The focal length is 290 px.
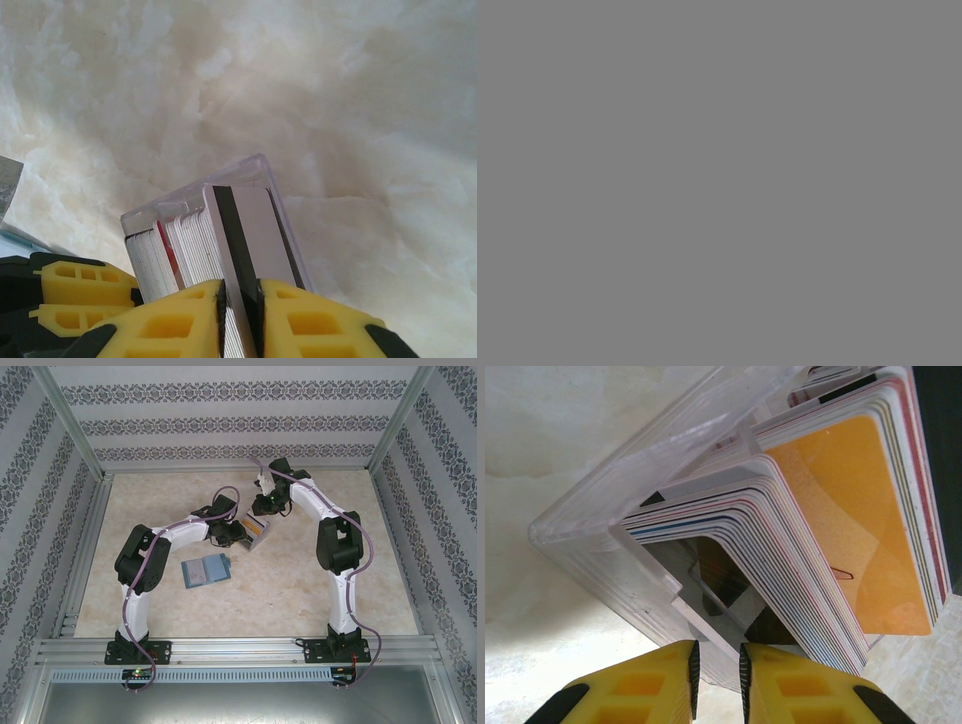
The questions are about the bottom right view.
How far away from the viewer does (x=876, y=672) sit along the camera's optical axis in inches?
9.63

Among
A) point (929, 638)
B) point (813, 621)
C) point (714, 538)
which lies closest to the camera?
point (714, 538)

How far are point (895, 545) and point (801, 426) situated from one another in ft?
0.134

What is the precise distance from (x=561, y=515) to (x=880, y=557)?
93 millimetres

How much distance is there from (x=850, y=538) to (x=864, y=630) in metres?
0.048

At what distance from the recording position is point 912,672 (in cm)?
29.1

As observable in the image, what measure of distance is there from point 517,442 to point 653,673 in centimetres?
7.3

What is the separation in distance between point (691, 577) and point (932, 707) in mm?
433

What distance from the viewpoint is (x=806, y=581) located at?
74 mm

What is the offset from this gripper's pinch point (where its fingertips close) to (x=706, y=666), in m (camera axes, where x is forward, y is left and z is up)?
(0.023, 0.006, -0.013)

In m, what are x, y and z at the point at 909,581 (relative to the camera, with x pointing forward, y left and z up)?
(0.086, -0.057, -0.010)

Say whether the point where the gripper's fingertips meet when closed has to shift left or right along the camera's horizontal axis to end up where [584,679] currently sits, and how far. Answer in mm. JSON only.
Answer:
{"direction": "left", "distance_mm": 31}

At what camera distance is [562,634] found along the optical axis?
10.0 centimetres

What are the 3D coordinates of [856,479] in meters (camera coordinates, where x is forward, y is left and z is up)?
(0.068, -0.032, 0.016)

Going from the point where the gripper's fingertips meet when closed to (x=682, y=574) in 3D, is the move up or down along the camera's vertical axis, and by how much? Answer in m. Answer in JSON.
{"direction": "up", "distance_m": 0.028}

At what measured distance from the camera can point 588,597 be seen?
0.102 meters

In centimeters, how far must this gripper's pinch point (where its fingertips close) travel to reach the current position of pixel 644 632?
3.8

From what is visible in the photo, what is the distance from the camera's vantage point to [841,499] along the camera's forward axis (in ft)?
0.238

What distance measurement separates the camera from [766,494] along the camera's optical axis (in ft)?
0.200

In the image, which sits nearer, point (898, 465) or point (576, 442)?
point (898, 465)

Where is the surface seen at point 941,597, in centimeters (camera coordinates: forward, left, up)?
(10.1, -7.8, -1.7)

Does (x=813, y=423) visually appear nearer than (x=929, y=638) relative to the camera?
Yes

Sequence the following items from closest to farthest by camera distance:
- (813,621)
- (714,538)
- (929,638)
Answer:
1. (714,538)
2. (813,621)
3. (929,638)

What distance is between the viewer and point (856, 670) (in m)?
0.100

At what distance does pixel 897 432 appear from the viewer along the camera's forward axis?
6.4 centimetres

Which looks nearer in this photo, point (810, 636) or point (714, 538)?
point (714, 538)
